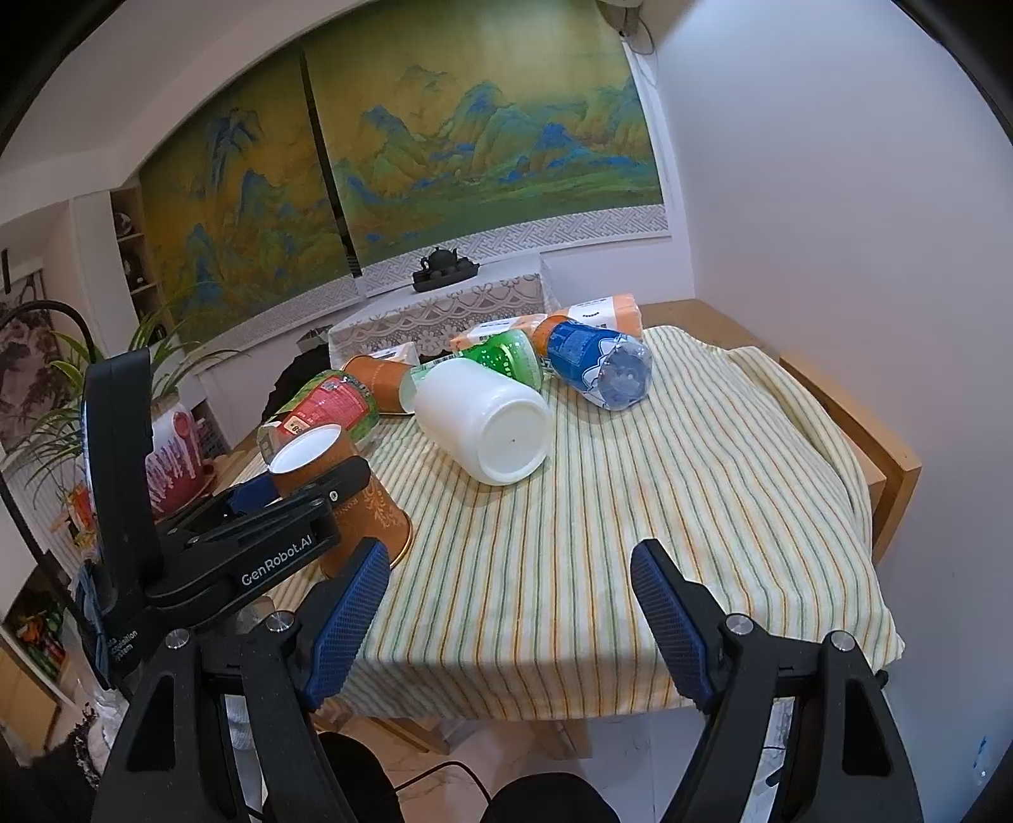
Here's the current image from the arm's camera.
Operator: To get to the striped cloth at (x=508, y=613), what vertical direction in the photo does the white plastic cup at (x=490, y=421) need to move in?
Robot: Down.
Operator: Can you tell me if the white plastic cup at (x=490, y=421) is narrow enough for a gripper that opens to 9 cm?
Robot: Yes.
